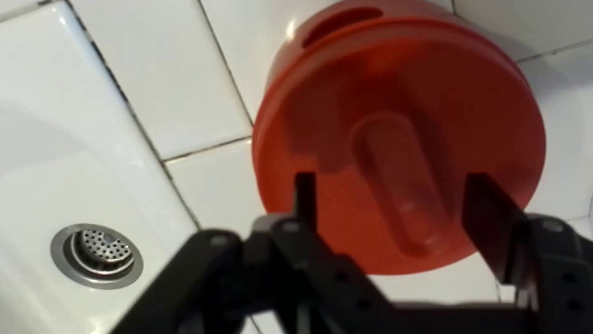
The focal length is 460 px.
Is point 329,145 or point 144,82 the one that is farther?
point 144,82

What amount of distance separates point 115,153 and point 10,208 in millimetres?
374

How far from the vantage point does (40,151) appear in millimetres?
501

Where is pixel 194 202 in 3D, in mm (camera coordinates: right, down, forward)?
(-61, 21, 280)

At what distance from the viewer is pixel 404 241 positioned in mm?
193

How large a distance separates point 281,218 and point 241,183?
0.14 meters

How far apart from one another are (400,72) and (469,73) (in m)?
0.02

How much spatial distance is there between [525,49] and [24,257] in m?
0.61

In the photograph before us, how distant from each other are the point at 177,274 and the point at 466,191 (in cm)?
10.9

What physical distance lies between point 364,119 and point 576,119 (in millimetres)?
144

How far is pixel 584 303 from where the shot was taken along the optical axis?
8.7cm

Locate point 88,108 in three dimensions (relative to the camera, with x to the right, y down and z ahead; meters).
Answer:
(-0.109, -0.031, 0.244)

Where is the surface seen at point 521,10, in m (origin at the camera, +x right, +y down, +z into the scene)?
(0.103, -0.071, 0.206)

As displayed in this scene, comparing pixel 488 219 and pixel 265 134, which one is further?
pixel 265 134

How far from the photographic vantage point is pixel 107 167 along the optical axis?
10.53 inches

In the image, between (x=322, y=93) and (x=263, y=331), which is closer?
(x=322, y=93)

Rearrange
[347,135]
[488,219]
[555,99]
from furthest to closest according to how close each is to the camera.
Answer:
[555,99] > [347,135] > [488,219]

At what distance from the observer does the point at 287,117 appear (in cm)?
17.3

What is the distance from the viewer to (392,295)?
32.2 cm

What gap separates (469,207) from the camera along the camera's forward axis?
164 millimetres

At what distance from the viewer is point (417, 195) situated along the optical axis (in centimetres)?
17.8

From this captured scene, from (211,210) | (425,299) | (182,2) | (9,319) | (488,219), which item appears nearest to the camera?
(488,219)

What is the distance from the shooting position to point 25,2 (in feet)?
0.70
